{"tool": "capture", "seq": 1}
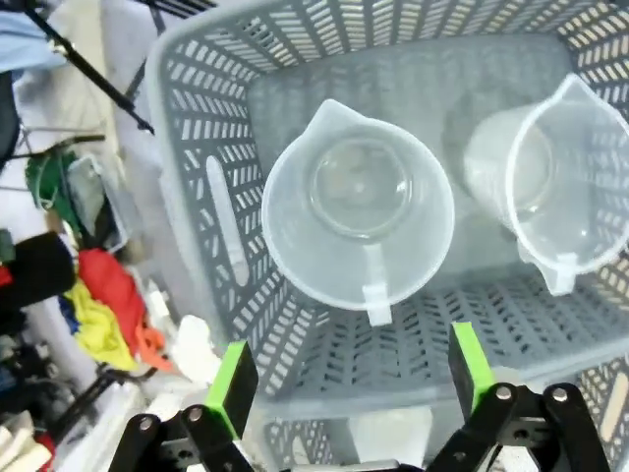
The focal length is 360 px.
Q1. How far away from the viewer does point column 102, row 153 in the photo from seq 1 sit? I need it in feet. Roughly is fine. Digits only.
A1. 4

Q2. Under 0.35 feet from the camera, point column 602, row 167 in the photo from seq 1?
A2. nope

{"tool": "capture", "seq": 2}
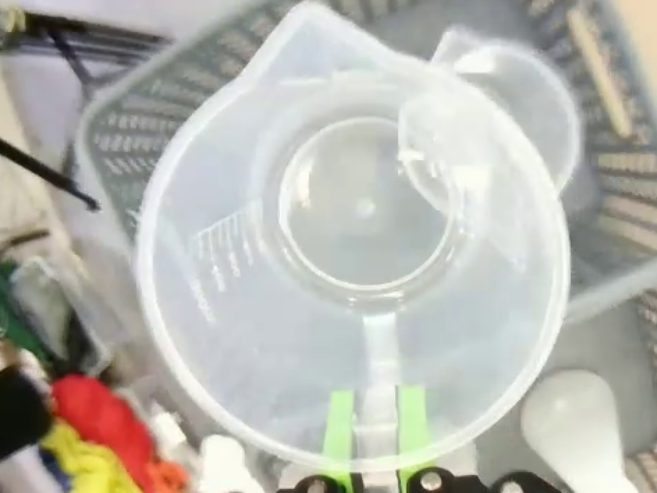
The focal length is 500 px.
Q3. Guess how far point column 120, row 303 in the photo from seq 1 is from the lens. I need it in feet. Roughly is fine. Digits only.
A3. 4

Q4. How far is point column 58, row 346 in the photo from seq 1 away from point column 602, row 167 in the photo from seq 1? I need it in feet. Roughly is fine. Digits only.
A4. 8

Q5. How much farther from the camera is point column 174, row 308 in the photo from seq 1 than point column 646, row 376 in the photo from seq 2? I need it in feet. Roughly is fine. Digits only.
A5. 3

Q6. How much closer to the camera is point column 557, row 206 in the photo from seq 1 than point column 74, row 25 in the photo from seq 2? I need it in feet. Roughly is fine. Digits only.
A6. 2

